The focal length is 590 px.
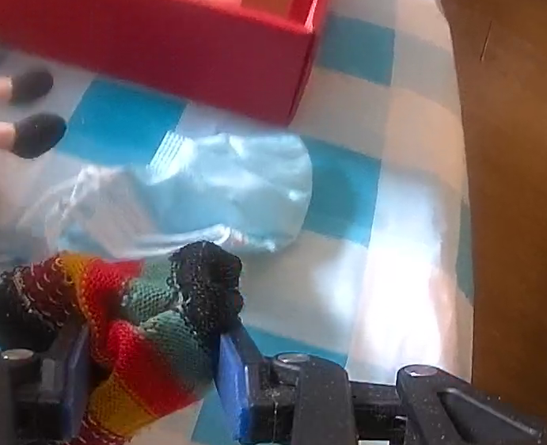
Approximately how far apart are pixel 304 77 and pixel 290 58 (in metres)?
0.013

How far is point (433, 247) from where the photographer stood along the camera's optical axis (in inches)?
11.45

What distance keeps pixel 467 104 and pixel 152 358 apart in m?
0.721

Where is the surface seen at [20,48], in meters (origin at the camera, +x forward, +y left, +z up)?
(0.300, 0.140, 0.098)

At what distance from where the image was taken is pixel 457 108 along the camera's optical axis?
352mm

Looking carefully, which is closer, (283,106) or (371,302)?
(371,302)

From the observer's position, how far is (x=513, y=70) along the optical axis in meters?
0.826

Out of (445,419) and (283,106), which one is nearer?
(445,419)

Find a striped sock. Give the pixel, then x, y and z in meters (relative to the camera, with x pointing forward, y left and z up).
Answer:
[138,329], at (0.128, 0.030, -0.024)

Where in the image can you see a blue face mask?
(225,187)

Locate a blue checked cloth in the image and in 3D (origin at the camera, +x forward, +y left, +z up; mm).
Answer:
(383, 117), at (329, -64, 58)

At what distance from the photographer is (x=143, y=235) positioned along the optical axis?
0.824 feet

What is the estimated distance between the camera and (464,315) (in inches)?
11.55

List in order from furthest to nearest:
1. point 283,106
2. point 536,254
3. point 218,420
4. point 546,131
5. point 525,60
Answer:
point 525,60 → point 546,131 → point 536,254 → point 283,106 → point 218,420

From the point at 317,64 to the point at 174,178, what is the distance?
0.138 m

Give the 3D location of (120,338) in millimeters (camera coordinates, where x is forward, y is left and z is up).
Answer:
(126, 33, -26)

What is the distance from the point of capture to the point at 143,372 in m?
0.126

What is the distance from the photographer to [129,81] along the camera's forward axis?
12.06 inches

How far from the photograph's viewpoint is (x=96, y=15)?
0.889 ft

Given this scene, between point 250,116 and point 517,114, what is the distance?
59.8 centimetres
